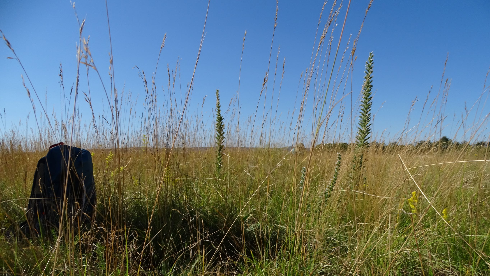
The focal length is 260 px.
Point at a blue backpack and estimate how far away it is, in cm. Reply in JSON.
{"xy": [60, 187], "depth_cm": 135.2}
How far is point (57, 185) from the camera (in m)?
1.336
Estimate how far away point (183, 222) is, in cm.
140.3
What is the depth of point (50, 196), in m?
1.325
